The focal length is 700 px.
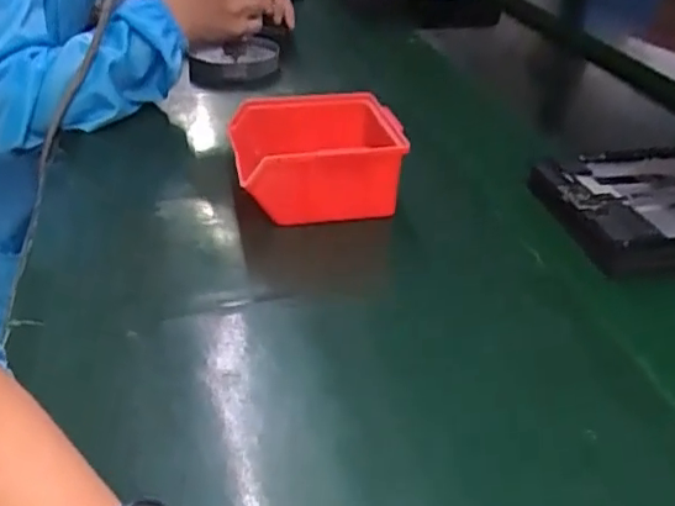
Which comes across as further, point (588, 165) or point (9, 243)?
point (9, 243)

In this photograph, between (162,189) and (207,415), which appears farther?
(162,189)

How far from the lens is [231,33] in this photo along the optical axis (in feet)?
2.588

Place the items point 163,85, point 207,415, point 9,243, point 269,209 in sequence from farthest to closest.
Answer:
1. point 9,243
2. point 163,85
3. point 269,209
4. point 207,415

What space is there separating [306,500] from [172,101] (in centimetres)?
43.0

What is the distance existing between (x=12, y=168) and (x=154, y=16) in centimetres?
26.4

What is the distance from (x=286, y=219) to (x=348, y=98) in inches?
5.71

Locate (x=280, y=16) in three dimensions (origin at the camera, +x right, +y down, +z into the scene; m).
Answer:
(-0.074, -0.308, 0.917)

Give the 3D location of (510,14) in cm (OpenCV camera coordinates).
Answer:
(29.7, -41.2, 123.3)

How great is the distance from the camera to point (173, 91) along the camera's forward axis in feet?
2.445

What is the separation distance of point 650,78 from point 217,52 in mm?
689

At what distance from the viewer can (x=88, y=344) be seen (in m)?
0.457

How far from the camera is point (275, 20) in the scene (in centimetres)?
93.7

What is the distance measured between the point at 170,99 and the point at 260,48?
7.33 inches

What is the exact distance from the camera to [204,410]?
395 mm

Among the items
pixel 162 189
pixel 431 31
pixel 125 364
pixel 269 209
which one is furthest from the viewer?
pixel 431 31

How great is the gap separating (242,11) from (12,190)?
1.128 ft

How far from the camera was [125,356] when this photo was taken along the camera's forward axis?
0.443 m

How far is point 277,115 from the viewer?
0.627 metres

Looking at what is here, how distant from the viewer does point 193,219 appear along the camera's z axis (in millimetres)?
601

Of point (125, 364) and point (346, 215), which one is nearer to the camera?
point (125, 364)

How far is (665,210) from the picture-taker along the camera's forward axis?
57.5 cm

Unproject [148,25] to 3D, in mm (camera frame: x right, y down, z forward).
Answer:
(-187, -225, 688)
